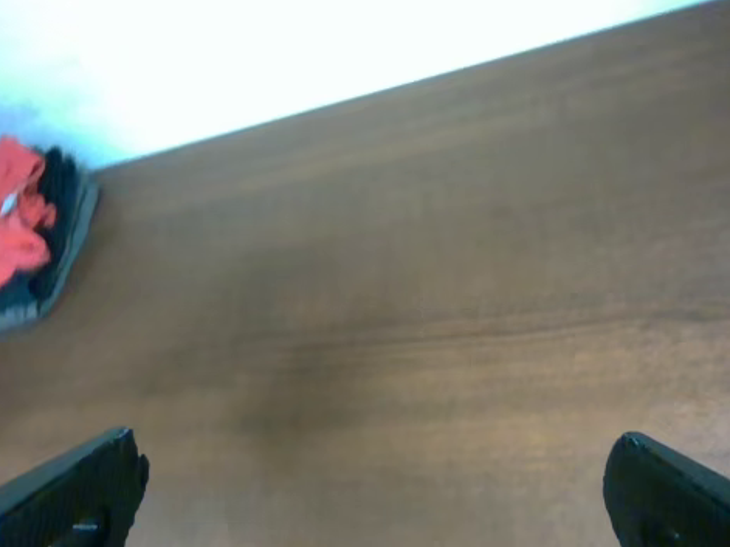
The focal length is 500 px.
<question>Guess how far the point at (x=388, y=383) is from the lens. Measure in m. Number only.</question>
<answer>0.455</answer>
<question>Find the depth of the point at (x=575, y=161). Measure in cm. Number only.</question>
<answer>52.7</answer>
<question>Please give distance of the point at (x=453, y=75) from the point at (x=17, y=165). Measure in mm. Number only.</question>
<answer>623</answer>
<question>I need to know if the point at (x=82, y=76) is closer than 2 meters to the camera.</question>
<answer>yes</answer>
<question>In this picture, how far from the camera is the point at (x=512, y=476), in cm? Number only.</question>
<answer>37.8</answer>
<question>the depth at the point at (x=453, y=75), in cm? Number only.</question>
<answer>67.9</answer>
